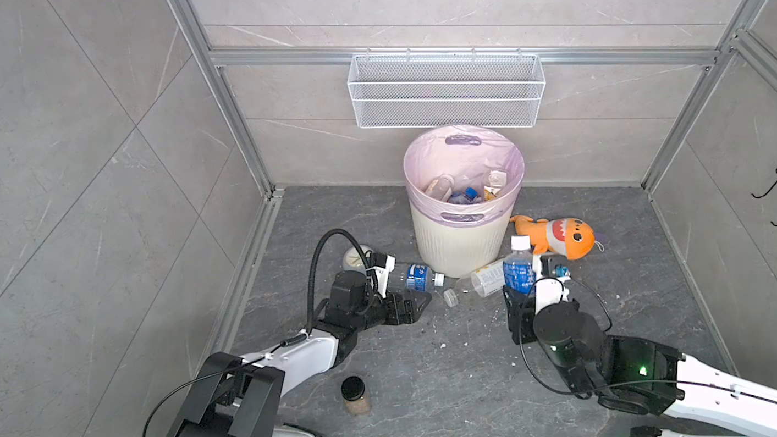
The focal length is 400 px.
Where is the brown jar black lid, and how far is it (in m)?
(352, 388), 0.766 m
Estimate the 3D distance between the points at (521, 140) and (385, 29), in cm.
46.1
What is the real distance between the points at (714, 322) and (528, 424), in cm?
56.8
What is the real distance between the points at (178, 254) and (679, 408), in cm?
94.2
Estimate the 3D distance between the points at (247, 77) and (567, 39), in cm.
77.2
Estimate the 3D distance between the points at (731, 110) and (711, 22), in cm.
20.3
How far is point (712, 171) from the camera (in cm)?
99.7
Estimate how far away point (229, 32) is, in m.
0.900
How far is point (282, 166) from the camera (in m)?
1.212
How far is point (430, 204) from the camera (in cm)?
80.8
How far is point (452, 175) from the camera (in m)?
1.035
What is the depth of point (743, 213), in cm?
92.2
